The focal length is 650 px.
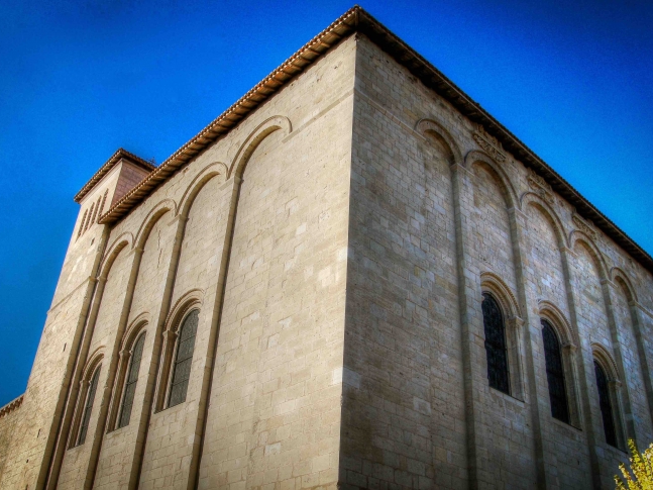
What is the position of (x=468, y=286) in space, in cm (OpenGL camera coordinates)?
(245, -71, -1122)

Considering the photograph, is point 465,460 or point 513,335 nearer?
point 465,460

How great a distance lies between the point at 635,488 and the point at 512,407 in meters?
2.21

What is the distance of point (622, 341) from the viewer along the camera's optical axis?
1562cm

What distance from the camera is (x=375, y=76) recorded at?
39.1 feet

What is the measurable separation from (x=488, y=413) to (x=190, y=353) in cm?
553

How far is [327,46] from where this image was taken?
12.5 metres

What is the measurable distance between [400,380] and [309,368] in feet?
4.24

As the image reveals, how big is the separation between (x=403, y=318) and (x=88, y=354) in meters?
9.79

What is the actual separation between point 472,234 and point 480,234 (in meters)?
0.35

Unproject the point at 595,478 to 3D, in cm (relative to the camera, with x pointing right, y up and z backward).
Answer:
(495, -428, -1199)

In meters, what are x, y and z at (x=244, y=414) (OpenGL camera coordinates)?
(-1.24, -2.57, -9.79)

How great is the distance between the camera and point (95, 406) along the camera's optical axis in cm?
1425

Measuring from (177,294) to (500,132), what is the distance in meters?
7.87

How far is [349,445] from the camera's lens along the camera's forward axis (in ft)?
26.3

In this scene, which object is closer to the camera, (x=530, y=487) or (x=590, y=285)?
(x=530, y=487)

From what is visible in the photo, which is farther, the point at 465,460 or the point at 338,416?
the point at 465,460

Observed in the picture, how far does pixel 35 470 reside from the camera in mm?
14915

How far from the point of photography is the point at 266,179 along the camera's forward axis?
12.6m

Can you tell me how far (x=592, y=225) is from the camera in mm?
16963

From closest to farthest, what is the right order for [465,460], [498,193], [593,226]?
[465,460] → [498,193] → [593,226]

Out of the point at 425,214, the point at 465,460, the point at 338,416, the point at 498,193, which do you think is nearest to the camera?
the point at 338,416

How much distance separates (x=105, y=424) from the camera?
45.1 feet
